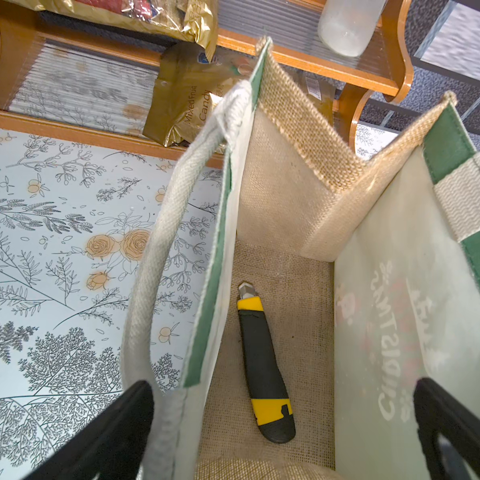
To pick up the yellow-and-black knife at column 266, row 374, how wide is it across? 3.4 cm
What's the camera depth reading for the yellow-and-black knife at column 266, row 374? 28.0 cm
